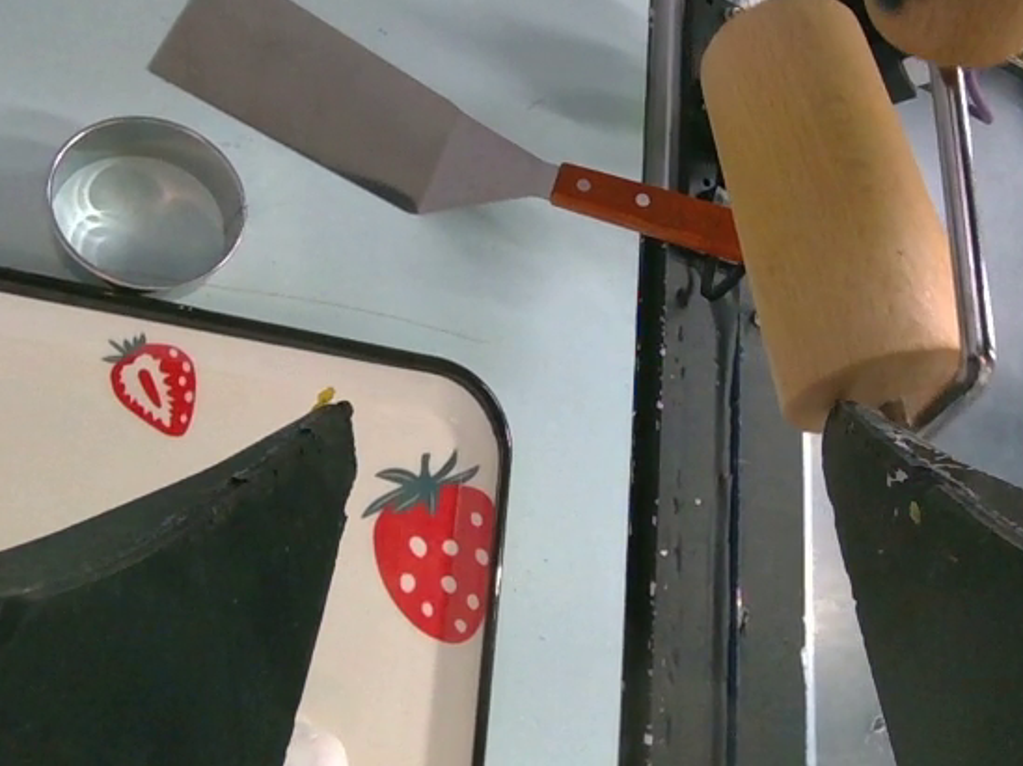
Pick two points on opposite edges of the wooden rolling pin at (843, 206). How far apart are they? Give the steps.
Physical size ~ 3.8 cm
Opposite edges: (737, 232), (924, 187)
Size in the image = sqrt((924 - 737)**2 + (232 - 187)**2) = 192 px
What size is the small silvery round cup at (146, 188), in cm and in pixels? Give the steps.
Physical size ~ 7.1 cm
Opposite edges: (146, 118), (146, 291)
Size in the image = 291 - 118 = 173 px
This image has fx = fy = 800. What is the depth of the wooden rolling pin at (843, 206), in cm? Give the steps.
Distance from the camera = focal length * physical size / size in the image = 800 * 3.8 / 192 = 15.8 cm
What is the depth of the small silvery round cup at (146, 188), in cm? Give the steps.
Distance from the camera = focal length * physical size / size in the image = 800 * 7.1 / 173 = 32.8 cm
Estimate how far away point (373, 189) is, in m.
0.400
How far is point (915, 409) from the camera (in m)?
0.146
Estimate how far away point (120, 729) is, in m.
0.075
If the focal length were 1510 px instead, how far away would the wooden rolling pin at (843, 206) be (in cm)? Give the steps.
Distance from the camera = focal length * physical size / size in the image = 1510 * 3.8 / 192 = 29.9 cm
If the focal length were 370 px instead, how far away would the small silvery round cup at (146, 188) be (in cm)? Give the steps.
Distance from the camera = focal length * physical size / size in the image = 370 * 7.1 / 173 = 15.2 cm
